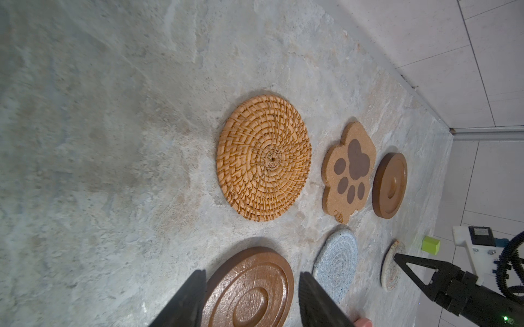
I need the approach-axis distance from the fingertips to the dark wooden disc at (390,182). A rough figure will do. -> 21 centimeters
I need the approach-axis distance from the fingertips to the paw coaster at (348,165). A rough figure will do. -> 16 centimeters
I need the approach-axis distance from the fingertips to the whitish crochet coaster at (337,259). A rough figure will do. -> 12 centimeters
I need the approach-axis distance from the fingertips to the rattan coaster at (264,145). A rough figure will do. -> 10 centimeters
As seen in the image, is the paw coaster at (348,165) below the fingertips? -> no
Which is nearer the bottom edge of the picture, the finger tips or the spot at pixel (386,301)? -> the spot at pixel (386,301)
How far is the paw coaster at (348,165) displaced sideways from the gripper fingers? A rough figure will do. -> 13 centimeters to the right
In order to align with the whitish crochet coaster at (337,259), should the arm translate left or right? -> right
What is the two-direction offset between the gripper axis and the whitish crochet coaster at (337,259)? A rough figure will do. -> 12 centimeters to the right and 13 centimeters down
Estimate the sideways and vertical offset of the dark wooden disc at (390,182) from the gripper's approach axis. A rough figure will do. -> 24 centimeters to the right and 7 centimeters down
